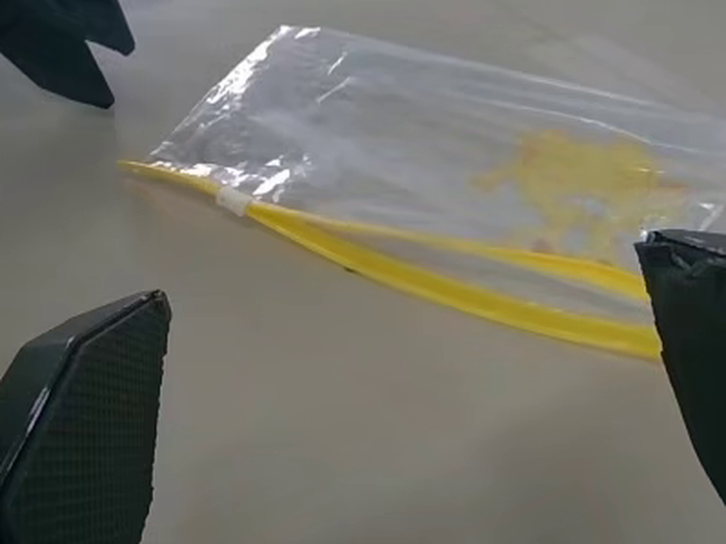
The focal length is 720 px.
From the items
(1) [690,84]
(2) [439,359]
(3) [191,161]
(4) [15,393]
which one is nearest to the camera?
(4) [15,393]

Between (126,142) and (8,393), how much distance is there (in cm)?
22.1

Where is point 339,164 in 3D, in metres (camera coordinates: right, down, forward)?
(-0.009, -0.043, 0.283)

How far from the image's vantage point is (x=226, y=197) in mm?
260

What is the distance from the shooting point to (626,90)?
0.352 meters

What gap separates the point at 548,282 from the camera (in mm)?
250

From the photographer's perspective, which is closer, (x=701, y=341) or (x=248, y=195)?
(x=701, y=341)

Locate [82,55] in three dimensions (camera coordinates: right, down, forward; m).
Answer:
(-0.110, -0.085, 0.272)

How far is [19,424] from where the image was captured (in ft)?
0.218

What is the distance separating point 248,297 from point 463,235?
8.3 cm

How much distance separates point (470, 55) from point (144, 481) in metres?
0.310

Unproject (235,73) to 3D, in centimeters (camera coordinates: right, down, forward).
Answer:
(-5.8, -9.1, 32.1)

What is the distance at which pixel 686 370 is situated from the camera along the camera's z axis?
90 mm

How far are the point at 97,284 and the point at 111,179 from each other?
2.05 inches

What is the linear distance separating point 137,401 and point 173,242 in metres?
0.157

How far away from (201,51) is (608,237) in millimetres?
201

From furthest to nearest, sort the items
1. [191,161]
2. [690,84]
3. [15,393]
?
[690,84] > [191,161] > [15,393]

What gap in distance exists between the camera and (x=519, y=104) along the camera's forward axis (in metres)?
0.327

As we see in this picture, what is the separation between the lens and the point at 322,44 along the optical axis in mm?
346

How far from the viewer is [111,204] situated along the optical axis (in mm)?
250

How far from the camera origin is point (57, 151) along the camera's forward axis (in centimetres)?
26.5

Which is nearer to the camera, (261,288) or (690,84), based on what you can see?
(261,288)

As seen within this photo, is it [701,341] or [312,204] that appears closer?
[701,341]
